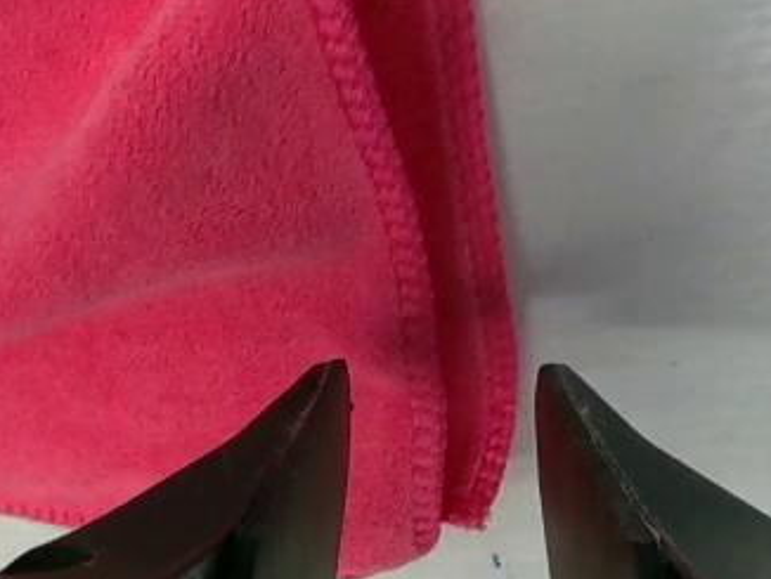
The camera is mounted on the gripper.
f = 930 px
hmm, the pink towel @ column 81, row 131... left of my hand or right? Relative to the end effector, the pink towel @ column 81, row 131 falls on the left.
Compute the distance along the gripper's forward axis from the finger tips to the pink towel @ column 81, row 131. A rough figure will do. Only counting the approach direction, the pink towel @ column 81, row 131 is forward of the fingertip plane by 3 centimeters.
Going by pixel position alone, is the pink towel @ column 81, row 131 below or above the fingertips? In the photo, the pink towel @ column 81, row 131 is above the fingertips.
